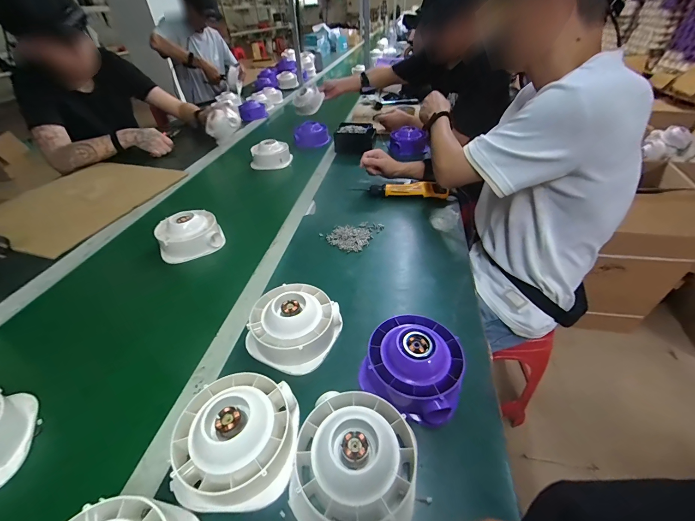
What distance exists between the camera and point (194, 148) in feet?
3.920

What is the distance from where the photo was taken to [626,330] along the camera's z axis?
123.2cm

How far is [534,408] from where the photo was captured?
102.2 centimetres

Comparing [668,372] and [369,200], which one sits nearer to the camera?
[369,200]

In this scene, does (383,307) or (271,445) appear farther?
(383,307)

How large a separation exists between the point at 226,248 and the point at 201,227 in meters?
0.585

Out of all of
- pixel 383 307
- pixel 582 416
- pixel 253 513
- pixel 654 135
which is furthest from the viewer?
pixel 654 135

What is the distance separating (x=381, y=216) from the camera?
0.755 metres

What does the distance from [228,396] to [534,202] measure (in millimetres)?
669

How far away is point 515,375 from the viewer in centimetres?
111.0

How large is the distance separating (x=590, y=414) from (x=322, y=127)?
4.505ft

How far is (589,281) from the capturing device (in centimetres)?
116.4

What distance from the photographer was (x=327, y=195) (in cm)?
84.8

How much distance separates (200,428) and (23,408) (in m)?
0.289

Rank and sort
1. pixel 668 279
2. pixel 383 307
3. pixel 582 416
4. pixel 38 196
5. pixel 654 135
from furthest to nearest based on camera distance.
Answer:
pixel 654 135 → pixel 668 279 → pixel 582 416 → pixel 38 196 → pixel 383 307

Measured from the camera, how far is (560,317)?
737 mm

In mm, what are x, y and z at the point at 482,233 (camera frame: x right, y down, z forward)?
(360, -71, 802)

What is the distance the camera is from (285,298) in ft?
1.538

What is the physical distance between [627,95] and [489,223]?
345 millimetres

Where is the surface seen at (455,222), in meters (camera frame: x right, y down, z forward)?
(0.260, -0.090, 0.720)

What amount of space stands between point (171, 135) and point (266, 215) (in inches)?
17.72

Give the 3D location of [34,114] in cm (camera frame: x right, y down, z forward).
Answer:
(-103.0, -48.2, 98.6)

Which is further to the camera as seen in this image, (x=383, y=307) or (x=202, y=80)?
(x=202, y=80)
